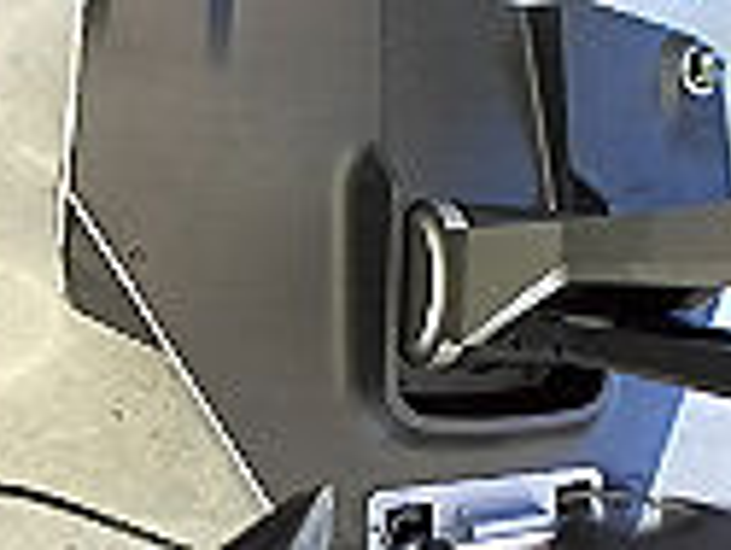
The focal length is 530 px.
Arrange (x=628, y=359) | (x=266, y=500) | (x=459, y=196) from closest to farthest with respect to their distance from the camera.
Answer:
(x=628, y=359)
(x=266, y=500)
(x=459, y=196)

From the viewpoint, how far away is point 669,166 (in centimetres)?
54.6

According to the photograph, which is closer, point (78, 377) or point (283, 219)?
point (283, 219)

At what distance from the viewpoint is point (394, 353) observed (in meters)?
0.395

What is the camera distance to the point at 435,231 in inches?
14.36

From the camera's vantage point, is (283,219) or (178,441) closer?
(283,219)

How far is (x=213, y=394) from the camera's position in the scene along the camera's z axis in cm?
38.1

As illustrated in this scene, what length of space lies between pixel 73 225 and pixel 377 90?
0.821 ft

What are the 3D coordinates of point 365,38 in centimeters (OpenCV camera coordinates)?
(0.1, -19.9, 44.6)

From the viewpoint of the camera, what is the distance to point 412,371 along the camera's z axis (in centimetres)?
45.8

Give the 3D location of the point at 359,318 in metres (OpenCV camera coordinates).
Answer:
(-0.004, 0.034, 0.411)

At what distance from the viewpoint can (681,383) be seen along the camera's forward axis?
21.9cm

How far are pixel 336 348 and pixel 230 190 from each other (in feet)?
0.467

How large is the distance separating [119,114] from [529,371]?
403mm

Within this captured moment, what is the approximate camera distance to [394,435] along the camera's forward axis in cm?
41.1

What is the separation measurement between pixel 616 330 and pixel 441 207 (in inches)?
6.15

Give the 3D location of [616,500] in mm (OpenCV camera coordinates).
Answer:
(234, 210, 477)

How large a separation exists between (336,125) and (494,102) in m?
0.191

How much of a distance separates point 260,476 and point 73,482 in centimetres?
39.1

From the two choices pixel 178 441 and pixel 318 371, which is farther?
pixel 178 441

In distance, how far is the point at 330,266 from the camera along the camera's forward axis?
0.413 metres

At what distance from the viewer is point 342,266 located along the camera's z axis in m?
0.414

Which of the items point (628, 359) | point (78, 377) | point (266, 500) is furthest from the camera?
point (78, 377)
